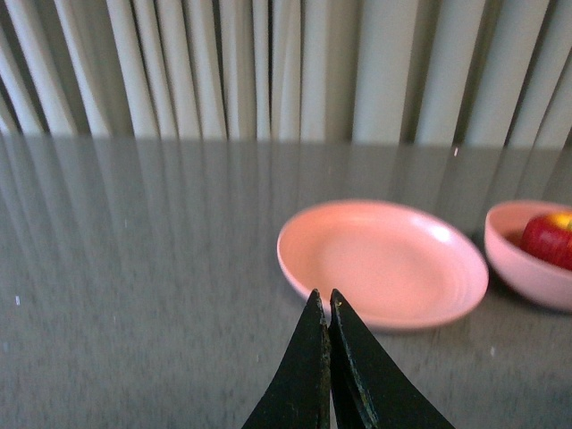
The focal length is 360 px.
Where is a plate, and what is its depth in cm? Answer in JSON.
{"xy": [383, 260], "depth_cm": 36.7}
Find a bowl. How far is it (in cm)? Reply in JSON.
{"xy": [529, 267], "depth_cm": 28.5}
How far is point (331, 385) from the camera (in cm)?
8.2
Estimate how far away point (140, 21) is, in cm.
60.6
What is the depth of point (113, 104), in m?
0.71
